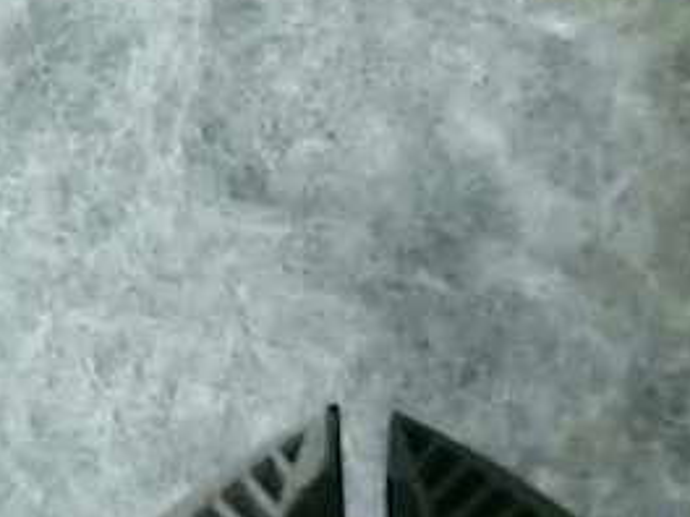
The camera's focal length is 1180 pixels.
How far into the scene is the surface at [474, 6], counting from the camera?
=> About 148 mm
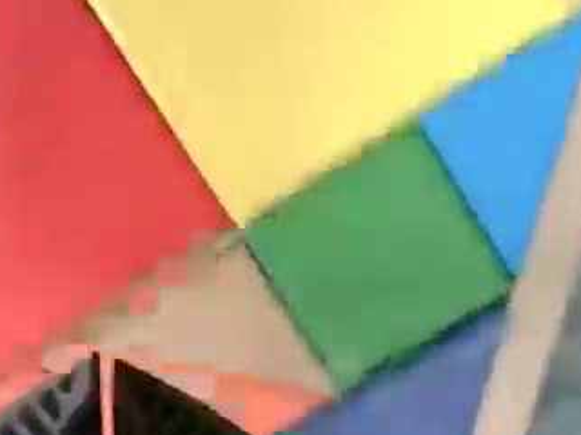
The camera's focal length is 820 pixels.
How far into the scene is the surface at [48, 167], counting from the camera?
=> About 144 mm
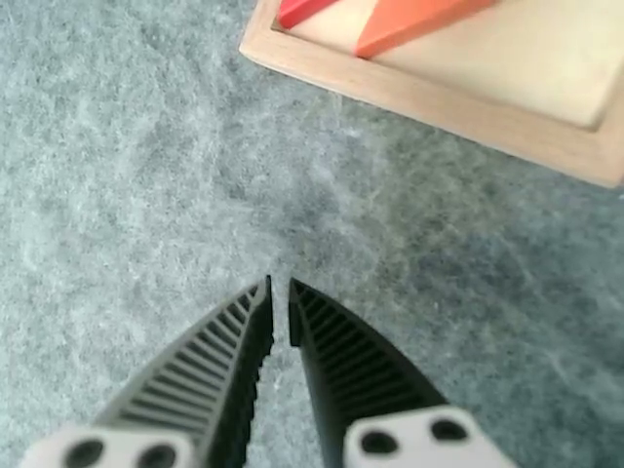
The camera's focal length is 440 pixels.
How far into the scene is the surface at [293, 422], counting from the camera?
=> About 145 mm
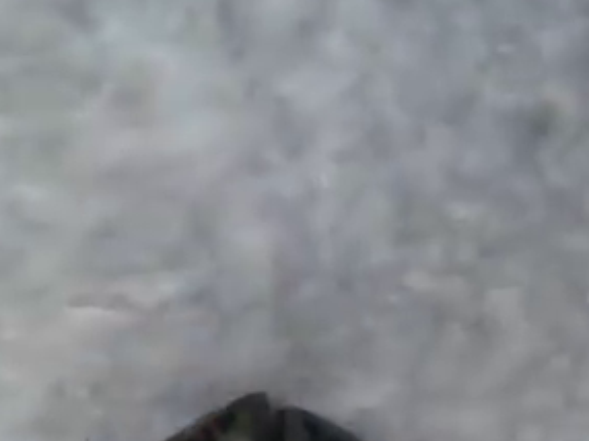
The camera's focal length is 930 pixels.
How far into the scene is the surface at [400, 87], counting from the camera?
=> About 113 mm
